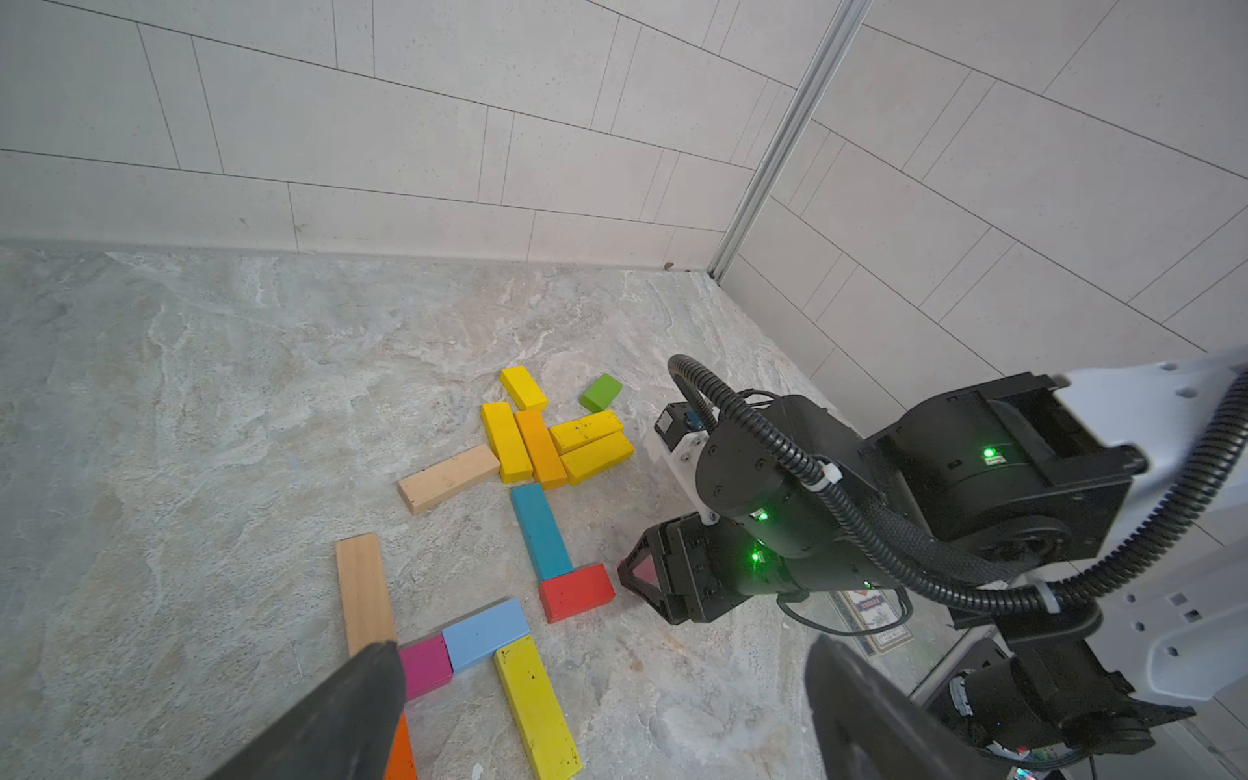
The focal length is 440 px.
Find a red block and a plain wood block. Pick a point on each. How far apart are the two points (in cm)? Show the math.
Red block: pixel (578, 591), depth ≈ 36.8 cm
Plain wood block: pixel (431, 485), depth ≈ 38.6 cm
Gap across the image ≈ 15.4 cm
Depth gap = 38.6 − 36.8 = 1.8 cm
Distance = √(gap across the image² + depth gap²) = √(15.4² + 1.8²) = 15.5 cm
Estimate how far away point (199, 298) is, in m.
0.438
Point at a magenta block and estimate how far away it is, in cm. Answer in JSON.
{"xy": [426, 659], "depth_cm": 30.1}
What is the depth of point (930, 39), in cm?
63.7
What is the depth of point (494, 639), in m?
0.323
